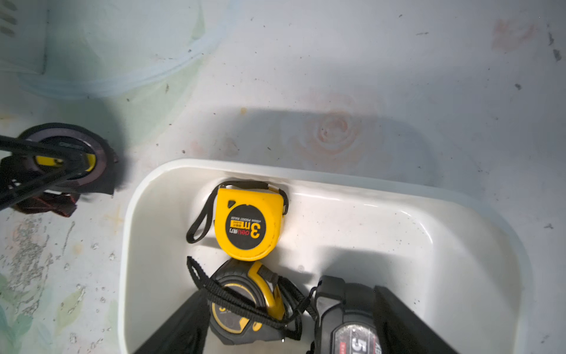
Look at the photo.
> Quick one: the point at <57, 207> or the point at <93, 196>, which is farther out from the camera?
the point at <93, 196>
> How much distance lies between the point at <93, 196> and the point at <506, 46>, point to point? Round it.
41 cm
> Tell me how far into the scene the point at <506, 46> sits, measured from the camera. Round it.
16 cm
> how far away is the point at <509, 112> from the camera in this shot
Round it.
16 cm
> Need depth of the point at <200, 91> from the camera. Round it.
20 cm
> Give the depth of the point at <381, 212> relative to the camera. Round it.
17 cm
> What is the Euclidean distance between the point at <57, 207> and the point at <429, 20>? Round it.
37 cm
